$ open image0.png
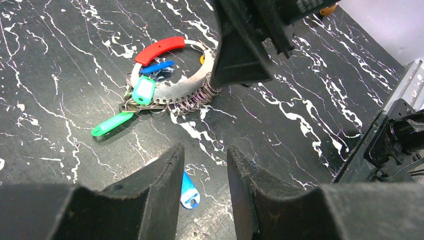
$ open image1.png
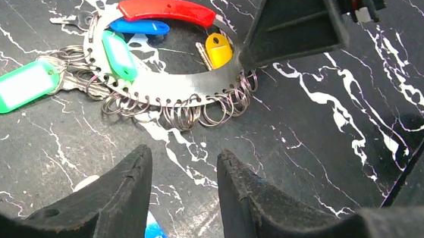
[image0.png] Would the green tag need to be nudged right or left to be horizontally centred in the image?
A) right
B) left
A
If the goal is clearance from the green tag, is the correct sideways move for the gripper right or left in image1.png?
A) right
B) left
A
